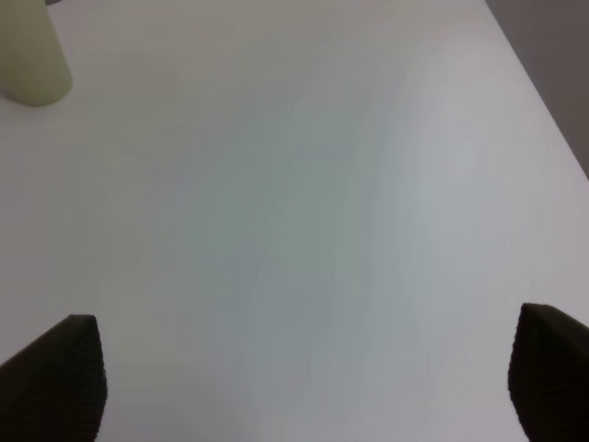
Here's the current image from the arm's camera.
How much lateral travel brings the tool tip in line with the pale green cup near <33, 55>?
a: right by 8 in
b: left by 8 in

b

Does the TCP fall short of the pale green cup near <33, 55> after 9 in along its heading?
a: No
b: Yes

b

